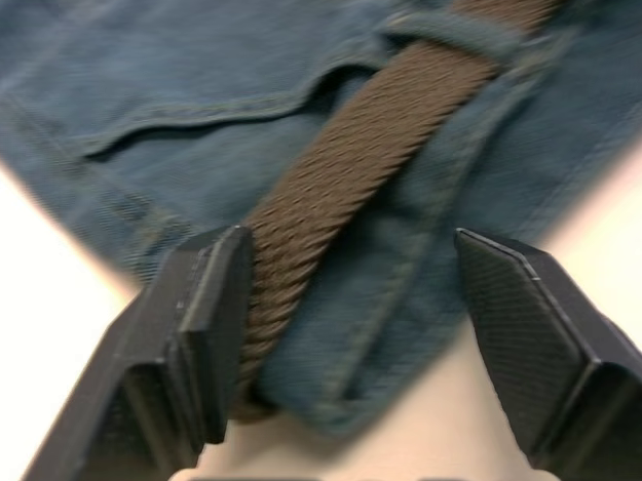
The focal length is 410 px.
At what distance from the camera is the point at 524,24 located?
0.384ft

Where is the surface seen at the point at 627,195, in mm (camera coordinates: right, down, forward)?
(80, -12, 103)

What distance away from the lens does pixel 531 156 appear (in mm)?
105

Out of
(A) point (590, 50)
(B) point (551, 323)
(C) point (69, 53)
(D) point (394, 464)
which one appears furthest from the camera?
(C) point (69, 53)

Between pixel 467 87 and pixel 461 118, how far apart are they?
0.44 inches

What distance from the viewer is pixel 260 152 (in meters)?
0.126

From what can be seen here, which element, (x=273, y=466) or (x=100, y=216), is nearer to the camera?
(x=273, y=466)

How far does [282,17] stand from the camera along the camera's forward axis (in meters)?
0.181

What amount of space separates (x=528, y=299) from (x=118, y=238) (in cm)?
11.6

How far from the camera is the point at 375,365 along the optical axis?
0.095 m

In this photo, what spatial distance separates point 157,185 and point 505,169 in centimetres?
10.5

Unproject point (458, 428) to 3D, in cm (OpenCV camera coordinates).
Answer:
(2.9, 4.0, 8.5)

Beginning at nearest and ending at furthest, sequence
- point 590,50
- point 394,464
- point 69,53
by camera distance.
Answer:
point 394,464 < point 590,50 < point 69,53

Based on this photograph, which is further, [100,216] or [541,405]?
[100,216]

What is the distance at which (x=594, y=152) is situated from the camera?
0.346ft

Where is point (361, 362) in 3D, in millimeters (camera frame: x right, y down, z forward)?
(9, 28, 94)

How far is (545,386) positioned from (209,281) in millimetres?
56

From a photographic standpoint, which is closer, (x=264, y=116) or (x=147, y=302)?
(x=147, y=302)

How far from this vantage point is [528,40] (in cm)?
11.5

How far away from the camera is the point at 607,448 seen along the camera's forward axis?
0.057m

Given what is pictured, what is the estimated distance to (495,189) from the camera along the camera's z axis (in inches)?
4.07

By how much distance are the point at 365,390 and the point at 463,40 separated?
101 millimetres

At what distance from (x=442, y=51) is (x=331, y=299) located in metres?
0.081
